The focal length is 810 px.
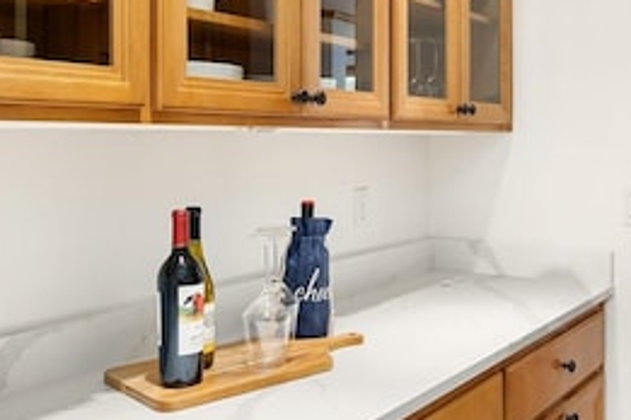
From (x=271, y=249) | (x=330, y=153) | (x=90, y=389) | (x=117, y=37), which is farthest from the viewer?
(x=330, y=153)

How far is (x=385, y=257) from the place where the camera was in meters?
2.47

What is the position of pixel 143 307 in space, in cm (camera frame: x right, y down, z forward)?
(-34, 20, 175)

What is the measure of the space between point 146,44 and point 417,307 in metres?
1.07

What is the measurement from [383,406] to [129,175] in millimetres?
746

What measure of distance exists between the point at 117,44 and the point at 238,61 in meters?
0.26

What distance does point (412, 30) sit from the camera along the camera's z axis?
6.43ft

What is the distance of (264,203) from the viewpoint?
208 cm

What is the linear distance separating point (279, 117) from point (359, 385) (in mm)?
525

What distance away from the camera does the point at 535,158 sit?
7.94 ft

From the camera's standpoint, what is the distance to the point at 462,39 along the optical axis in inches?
84.8

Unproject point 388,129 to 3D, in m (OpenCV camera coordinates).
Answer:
(0.18, -0.19, 1.90)

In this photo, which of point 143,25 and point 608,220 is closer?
point 143,25

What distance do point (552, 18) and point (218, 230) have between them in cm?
119

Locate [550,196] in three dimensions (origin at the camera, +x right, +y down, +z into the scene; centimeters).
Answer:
(72, -4, 240)

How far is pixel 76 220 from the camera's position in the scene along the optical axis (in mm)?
1659

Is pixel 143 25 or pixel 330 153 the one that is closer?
pixel 143 25

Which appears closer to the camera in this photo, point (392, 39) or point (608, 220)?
point (392, 39)

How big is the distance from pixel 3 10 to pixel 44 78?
0.33ft

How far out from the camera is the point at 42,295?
5.30 feet

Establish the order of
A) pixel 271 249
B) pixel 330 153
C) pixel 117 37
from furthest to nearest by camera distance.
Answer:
1. pixel 330 153
2. pixel 271 249
3. pixel 117 37

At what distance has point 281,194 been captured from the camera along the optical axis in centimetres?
213

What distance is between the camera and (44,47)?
1.21 meters
